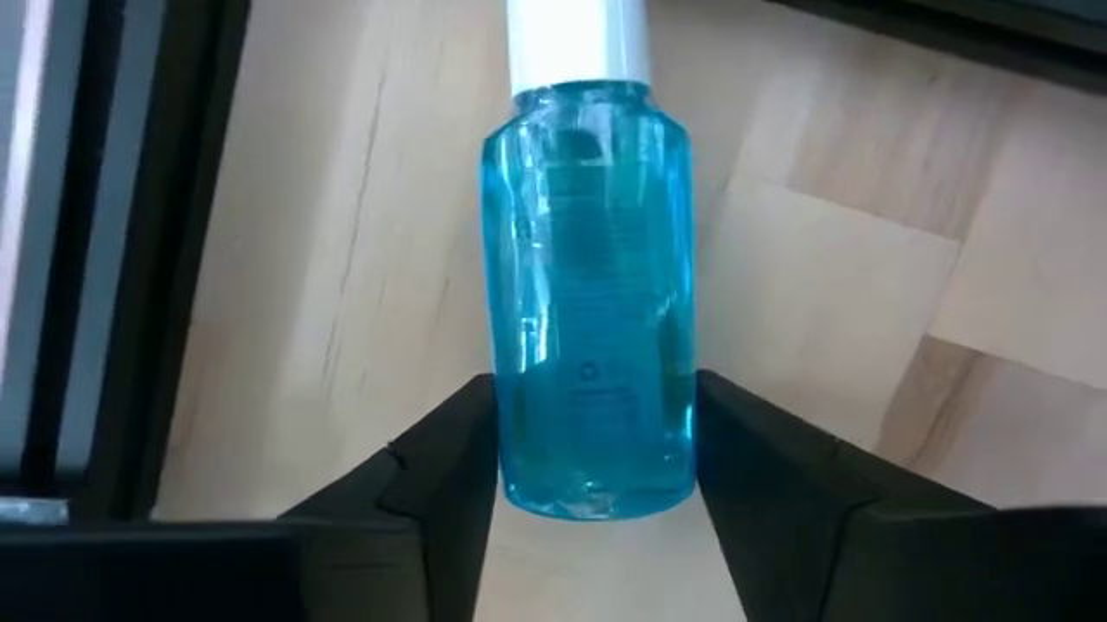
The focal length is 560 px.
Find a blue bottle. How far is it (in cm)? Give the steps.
Pixel: (594, 284)
Edge pixels: (483, 261), (694, 259)
Apparent size = sqrt((694 - 483)**2 + (261 - 259)**2) = 211 px
True size ~ 3.5 cm
Depth = focal length * true size / apparent size = 560 * 3.5 / 211 = 9.3 cm
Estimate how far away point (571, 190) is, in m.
0.09
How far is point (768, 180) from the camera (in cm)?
10.3
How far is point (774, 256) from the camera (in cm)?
10.5
